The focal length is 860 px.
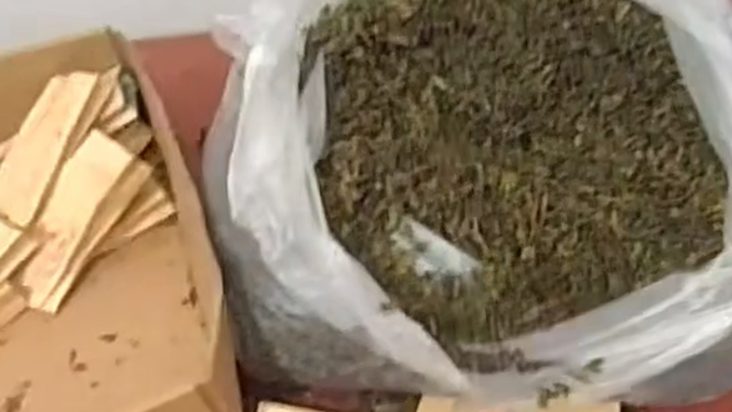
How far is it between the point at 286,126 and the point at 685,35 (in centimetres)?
21.7

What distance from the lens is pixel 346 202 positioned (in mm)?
457

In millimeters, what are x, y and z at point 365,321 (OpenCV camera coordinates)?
(1, 55, 414)

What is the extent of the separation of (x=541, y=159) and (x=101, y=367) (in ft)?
0.934

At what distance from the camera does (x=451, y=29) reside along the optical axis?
534mm

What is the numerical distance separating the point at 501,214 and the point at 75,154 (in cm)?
28.2

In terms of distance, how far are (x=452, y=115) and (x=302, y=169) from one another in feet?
0.440

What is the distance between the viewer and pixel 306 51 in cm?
49.6

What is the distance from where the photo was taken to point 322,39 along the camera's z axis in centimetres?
49.7

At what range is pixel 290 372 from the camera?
475mm

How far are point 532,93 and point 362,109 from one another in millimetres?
108

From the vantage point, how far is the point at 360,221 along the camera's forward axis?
0.455 metres

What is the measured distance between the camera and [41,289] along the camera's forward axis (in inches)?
22.08

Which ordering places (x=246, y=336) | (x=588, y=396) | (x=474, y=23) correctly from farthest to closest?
1. (x=474, y=23)
2. (x=246, y=336)
3. (x=588, y=396)

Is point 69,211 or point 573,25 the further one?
point 69,211

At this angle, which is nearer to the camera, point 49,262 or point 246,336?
point 246,336

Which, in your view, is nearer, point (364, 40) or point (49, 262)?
point (364, 40)

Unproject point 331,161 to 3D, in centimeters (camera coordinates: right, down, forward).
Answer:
(-1.6, -2.3, 46.4)

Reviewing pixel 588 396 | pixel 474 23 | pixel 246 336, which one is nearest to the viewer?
pixel 588 396

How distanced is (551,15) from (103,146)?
0.983 feet

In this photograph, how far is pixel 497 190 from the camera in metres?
0.493

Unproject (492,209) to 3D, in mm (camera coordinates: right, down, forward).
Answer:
(73, 2, 484)

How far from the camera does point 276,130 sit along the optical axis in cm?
43.4
